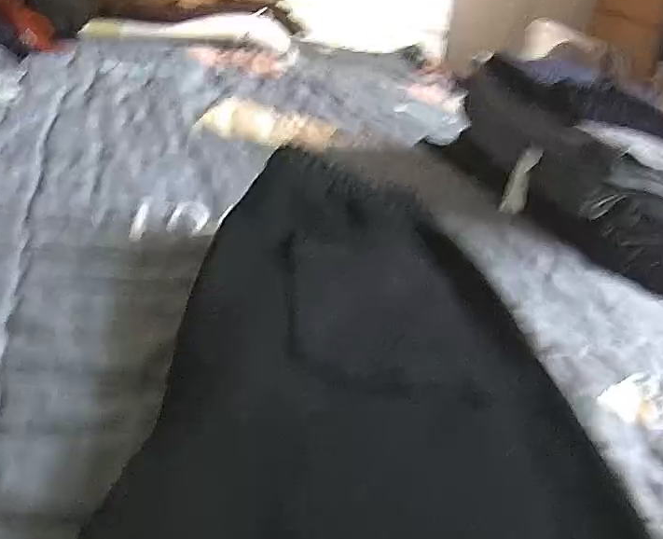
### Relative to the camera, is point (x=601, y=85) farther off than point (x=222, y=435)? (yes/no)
Yes.

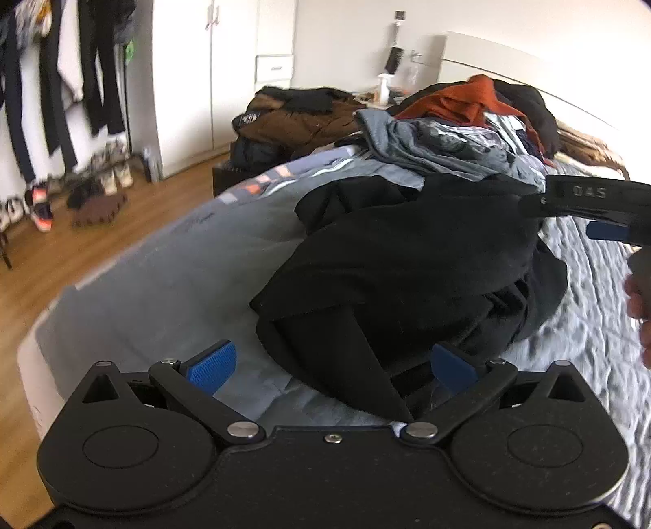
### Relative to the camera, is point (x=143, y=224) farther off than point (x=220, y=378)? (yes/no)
Yes.

